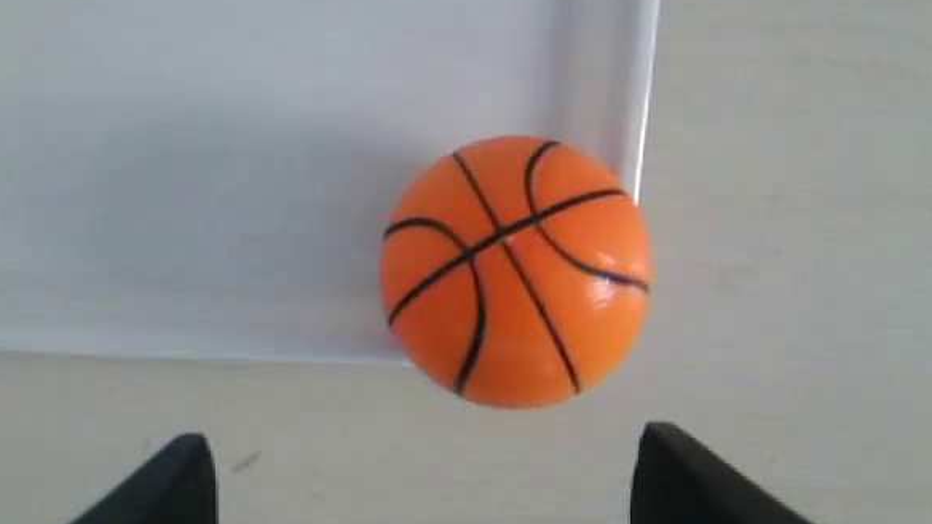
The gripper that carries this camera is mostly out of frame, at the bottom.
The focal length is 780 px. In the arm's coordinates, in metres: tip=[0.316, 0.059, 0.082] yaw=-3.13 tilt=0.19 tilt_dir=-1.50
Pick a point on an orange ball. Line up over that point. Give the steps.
Orange ball: at (514, 269)
Spot straight below the gripper: (432, 398)
Offset right in the image ≈ 0.014 m
Offset up in the image ≈ 0.031 m
Image right, in the arm's axes = (cos(yaw), sin(yaw)) = (cos(-3.13), sin(-3.13)) = (-1.000, -0.012)
Image up, in the arm's axes = (-sin(yaw), cos(yaw)) = (0.012, -1.000)
Move = offset right * image right + offset up * image up = 0.014 * (-1.000, -0.012) + 0.031 * (0.012, -1.000) = (-0.014, -0.031) m
New position = tip + move = (0.316, 0.059) + (-0.014, -0.031) = (0.302, 0.028) m
Length of the move = sqrt((-0.014)^2 + (-0.031)^2) = 0.034 m
Lined up before moving (within 0.02 m)? 0.034 >= 0.02, so no
